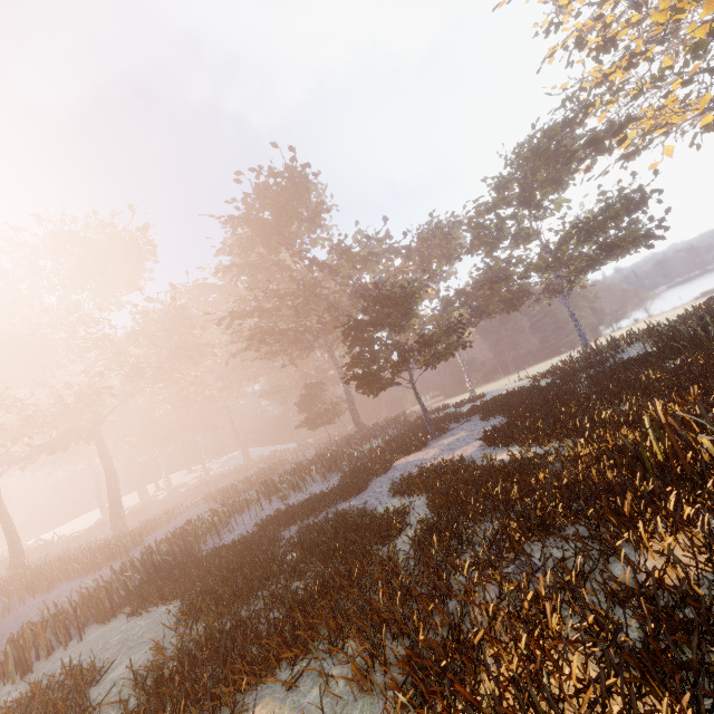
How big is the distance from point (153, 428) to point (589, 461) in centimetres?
6474

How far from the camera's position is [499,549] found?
19.2ft

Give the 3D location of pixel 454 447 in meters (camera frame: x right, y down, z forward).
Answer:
(4.00, 3.72, 14.62)

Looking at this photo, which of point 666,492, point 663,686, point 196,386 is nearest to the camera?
point 663,686

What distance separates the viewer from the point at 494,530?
19.7ft

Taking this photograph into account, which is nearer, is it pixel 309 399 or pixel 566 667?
pixel 566 667

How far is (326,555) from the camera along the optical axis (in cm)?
851

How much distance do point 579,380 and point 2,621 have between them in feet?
104

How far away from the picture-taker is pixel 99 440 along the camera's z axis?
39.6m

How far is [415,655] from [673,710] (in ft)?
7.63

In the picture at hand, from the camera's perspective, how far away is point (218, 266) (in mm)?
49719

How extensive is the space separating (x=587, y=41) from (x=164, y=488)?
283 feet

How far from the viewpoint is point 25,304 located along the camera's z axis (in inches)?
1367

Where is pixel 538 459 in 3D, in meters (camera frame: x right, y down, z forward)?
(4.57, 2.58, 9.01)

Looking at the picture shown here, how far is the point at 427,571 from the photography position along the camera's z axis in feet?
18.6

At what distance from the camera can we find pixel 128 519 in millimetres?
46531

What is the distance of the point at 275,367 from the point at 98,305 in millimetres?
23022

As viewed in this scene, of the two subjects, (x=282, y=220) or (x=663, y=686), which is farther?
(x=282, y=220)

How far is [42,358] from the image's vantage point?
33969 mm

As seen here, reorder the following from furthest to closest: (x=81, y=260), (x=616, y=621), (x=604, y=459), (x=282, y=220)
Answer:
(x=81, y=260)
(x=282, y=220)
(x=604, y=459)
(x=616, y=621)

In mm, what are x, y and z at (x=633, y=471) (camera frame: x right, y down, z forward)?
(4777, 1978, 6176)

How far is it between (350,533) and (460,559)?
151 inches

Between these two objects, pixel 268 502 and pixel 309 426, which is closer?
pixel 268 502
